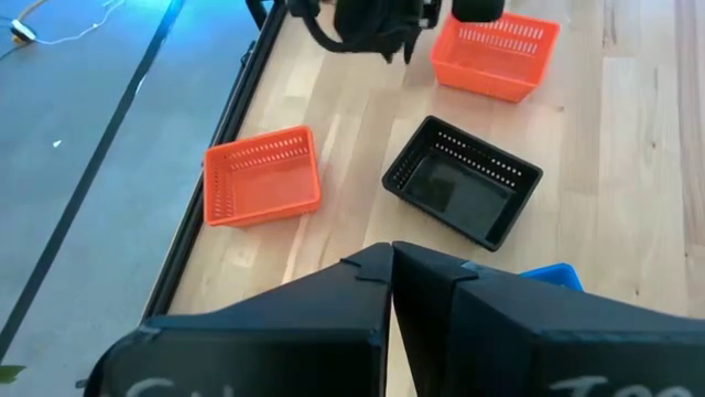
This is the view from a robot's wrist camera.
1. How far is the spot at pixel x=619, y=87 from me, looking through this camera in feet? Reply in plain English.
1.7 feet from the camera.
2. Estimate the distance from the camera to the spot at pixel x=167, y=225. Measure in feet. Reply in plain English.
That's 5.4 feet.
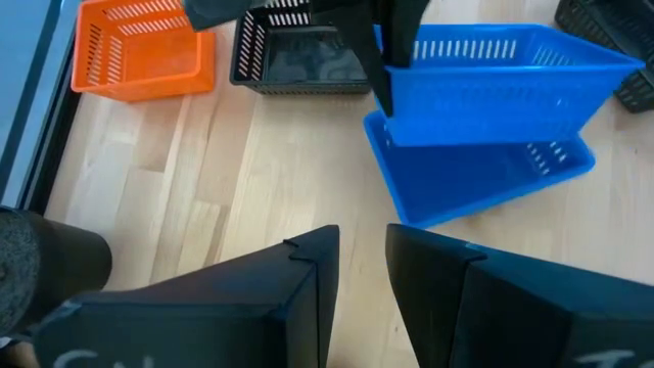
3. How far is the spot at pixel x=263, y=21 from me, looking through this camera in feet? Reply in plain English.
1.3 feet from the camera.
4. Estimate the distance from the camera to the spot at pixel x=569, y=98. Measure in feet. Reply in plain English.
That's 0.7 feet.
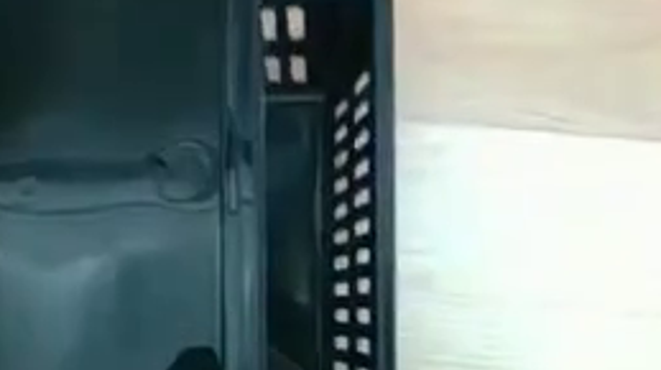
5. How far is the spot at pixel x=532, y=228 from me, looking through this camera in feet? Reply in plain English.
0.8 feet from the camera.
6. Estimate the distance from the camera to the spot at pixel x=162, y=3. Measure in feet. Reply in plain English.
That's 0.5 feet.
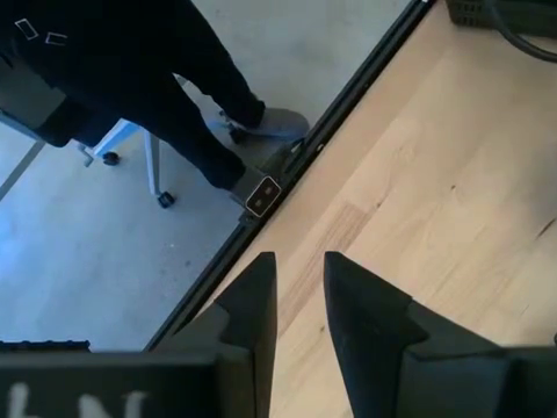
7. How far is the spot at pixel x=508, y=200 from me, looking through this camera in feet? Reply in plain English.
1.2 feet from the camera.
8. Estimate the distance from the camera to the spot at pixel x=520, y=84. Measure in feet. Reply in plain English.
That's 1.3 feet.
